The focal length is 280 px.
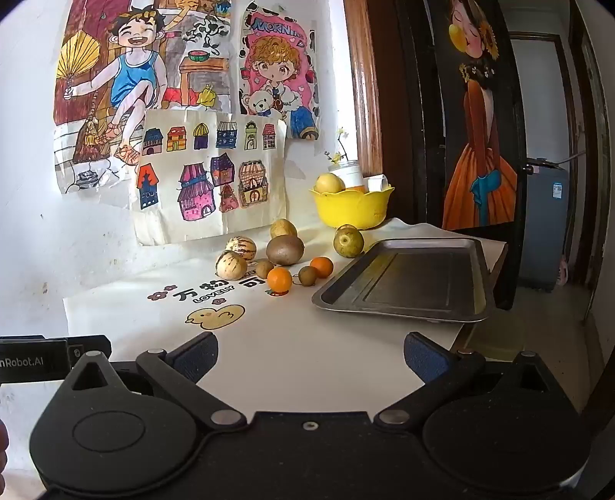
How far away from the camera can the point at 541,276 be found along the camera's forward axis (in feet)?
4.885

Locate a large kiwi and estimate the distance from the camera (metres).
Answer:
(285, 250), 0.456 metres

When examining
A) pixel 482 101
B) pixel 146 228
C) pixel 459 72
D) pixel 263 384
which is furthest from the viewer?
pixel 482 101

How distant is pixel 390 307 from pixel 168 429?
0.291 metres

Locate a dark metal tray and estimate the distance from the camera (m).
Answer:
(408, 281), 0.373 m

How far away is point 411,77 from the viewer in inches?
29.76

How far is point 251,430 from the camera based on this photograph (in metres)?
0.052

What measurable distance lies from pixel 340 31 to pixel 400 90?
0.858ft

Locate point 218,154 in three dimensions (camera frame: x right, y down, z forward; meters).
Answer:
(-0.184, -0.221, 0.528)

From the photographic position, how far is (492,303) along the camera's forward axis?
25.0cm

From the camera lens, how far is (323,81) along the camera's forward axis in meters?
0.693

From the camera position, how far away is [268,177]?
2.088 ft

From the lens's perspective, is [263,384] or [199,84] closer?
[263,384]

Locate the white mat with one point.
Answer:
(308, 346)

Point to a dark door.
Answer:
(477, 115)

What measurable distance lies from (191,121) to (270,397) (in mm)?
499

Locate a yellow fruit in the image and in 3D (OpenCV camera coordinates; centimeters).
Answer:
(328, 183), at (3.8, -17.8, 61.1)

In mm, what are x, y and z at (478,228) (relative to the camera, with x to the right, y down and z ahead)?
(705, -154, 1056)

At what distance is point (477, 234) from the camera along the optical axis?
3.504 feet

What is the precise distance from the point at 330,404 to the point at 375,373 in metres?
0.048

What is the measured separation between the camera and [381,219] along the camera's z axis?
0.667 meters

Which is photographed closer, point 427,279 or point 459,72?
point 427,279

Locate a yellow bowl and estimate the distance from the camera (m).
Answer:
(352, 208), 0.622 m
